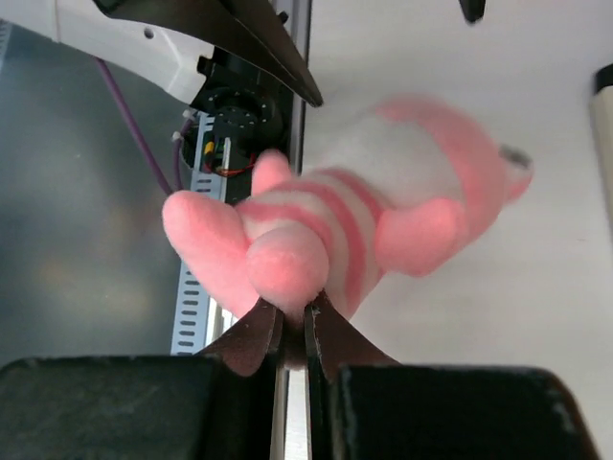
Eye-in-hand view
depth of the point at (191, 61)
29.0 centimeters

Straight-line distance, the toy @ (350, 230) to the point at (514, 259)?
27.3 centimeters

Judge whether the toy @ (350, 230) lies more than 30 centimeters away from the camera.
nope

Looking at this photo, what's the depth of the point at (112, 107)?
50.4 centimeters

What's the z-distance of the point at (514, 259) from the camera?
35.7 centimeters

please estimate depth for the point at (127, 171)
47.6 centimeters

